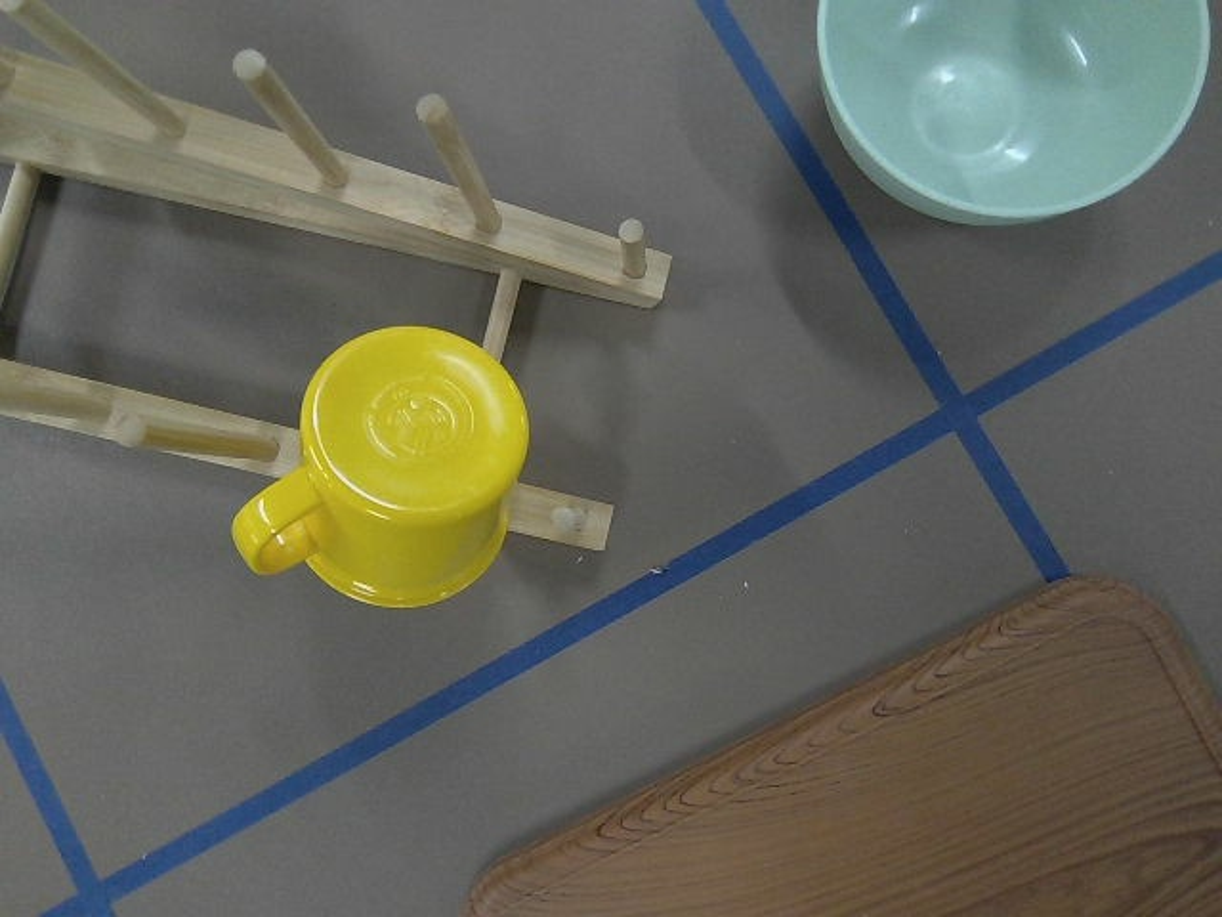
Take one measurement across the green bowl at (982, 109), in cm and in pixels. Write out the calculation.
Real size ~ 12.3 cm
Opposite edges: (829, 111), (1190, 111)
Apparent size = 1190 - 829 = 361 px
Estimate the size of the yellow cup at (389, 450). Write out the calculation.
Real size ~ 9.4 cm
Opposite edges: (350, 595), (424, 326)
Apparent size = sqrt((424 - 350)**2 + (595 - 326)**2) = 279 px
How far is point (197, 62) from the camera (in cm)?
37.9
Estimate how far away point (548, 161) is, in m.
0.369
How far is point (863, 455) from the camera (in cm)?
35.5
